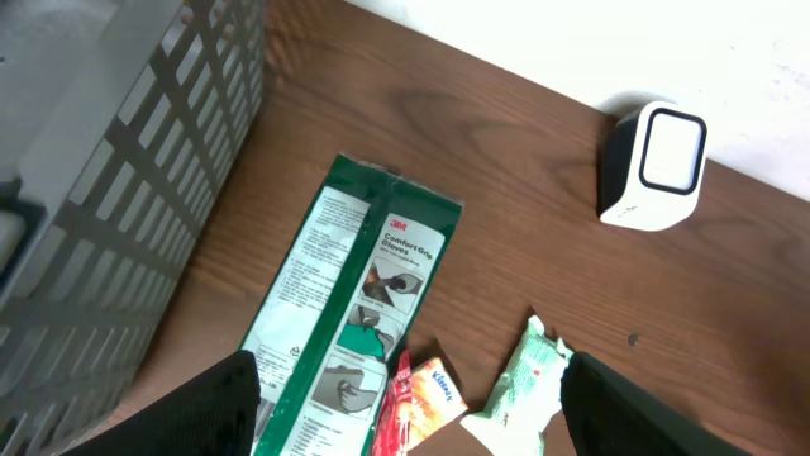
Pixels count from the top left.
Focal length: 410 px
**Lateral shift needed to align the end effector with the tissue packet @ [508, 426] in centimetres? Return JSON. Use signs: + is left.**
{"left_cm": -8.9}

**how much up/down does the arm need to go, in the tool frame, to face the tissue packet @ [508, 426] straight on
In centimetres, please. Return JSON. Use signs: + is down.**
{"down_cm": 24.4}

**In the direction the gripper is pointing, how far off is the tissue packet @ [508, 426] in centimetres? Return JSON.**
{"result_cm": 17.7}

